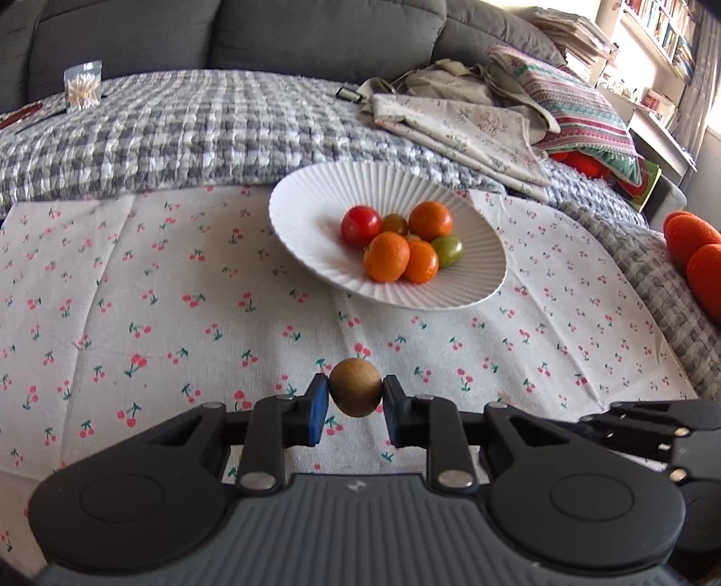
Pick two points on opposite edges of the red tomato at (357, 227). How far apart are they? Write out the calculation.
Actual size ≈ 4.0 cm
Edge pixels: (343, 242), (375, 210)
Size in pixels = √((375 − 343)² + (242 − 210)²) = 45 px
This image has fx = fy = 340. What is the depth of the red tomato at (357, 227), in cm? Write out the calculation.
Distance = focal length × actual size / size in pixels = 340 × 4.0 / 45 = 30.2 cm
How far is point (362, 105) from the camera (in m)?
0.516
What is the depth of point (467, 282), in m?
0.264
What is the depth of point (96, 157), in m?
0.269
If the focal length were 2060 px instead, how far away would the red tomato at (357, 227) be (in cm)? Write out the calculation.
Distance = focal length × actual size / size in pixels = 2060 × 4.0 / 45 = 183.1 cm
